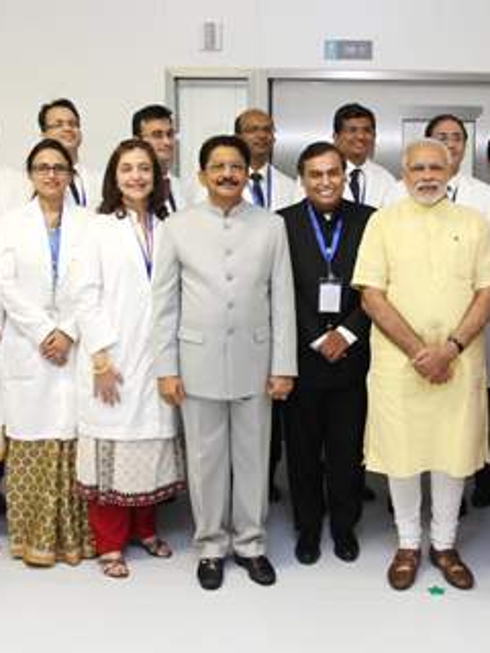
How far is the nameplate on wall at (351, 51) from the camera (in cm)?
537.9
